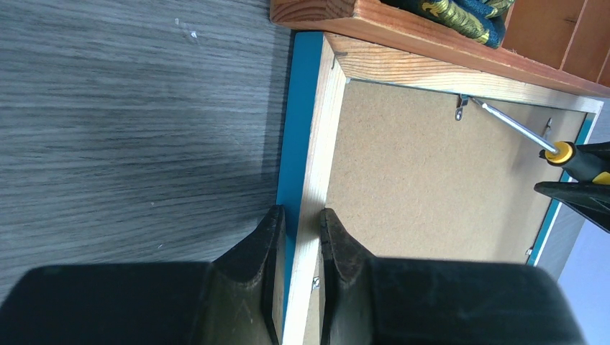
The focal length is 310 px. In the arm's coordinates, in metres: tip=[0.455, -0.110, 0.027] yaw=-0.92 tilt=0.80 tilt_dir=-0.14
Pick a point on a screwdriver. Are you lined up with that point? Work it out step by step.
Screwdriver: pixel (585, 167)
Going straight down, the gripper lands at: (299, 211)
Gap right in the picture ≈ 0.252 m
Gap up in the picture ≈ -0.013 m, ignoring height (the point only appears above the landing spot because of the viewpoint)
Picture right, in the arm's axes = (cos(yaw), sin(yaw)) = (cos(-0.92), sin(-0.92)) = (0.606, -0.796)
Picture up, in the arm's axes = (-sin(yaw), cos(yaw)) = (0.796, 0.606)
Move = gap right · picture right + gap up · picture up = 0.252 · (0.606, -0.796) + (-0.013) · (0.796, 0.606) = (0.142, -0.208) m
Target = tip + move = (0.455, -0.110) + (0.142, -0.208) = (0.597, -0.318) m
Distance to move = √(0.142² + (-0.208)²) = 0.252 m
Lined up (within 0.02 m)? 0.252 ≥ 0.02, so no
